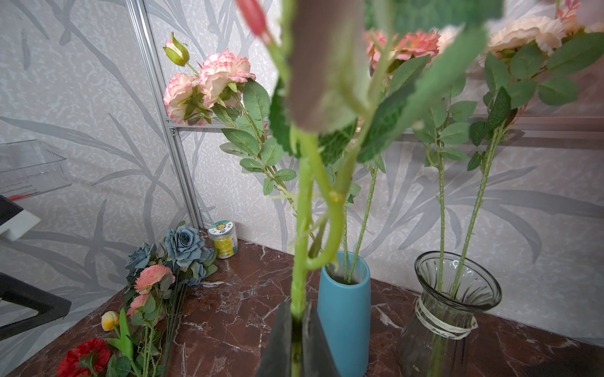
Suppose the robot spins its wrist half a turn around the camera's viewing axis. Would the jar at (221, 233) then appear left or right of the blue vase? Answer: Right.
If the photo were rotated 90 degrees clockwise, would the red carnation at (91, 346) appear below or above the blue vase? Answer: Above.
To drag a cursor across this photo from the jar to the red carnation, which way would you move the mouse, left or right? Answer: Left.
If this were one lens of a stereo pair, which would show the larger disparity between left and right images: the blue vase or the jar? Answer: The blue vase.
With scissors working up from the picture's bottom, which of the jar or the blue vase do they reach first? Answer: The blue vase.
